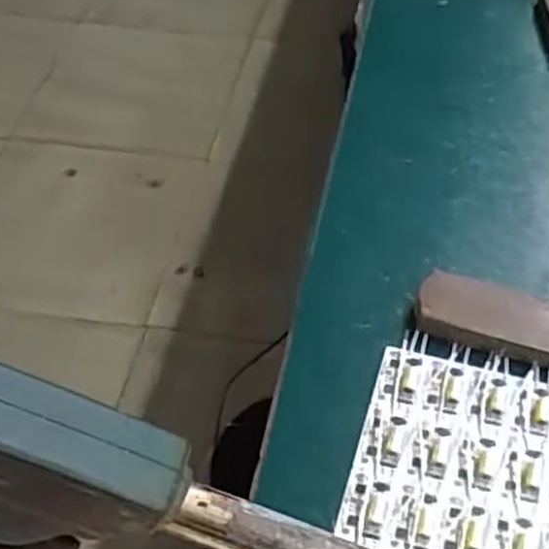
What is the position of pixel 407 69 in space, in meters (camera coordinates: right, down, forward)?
(0.099, -0.150, 0.534)

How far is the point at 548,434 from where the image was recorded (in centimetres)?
34.2

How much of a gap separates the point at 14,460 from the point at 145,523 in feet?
0.13

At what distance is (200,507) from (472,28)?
432 millimetres

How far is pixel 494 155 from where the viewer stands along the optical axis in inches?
18.11

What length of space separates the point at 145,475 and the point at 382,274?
0.733ft

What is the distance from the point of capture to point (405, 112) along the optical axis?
50.7cm

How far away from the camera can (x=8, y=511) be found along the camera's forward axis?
0.23 meters

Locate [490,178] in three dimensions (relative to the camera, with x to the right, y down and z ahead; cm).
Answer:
(13.8, -6.1, 45.3)

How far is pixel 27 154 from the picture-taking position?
1724 millimetres

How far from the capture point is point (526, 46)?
1.711ft

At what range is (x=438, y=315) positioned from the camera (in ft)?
1.23

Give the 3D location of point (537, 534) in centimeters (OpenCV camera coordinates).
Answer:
(11.9, 11.8, 31.4)

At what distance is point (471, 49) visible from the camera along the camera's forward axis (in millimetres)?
525

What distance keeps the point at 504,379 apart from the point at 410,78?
25.9cm

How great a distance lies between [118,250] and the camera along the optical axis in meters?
1.82
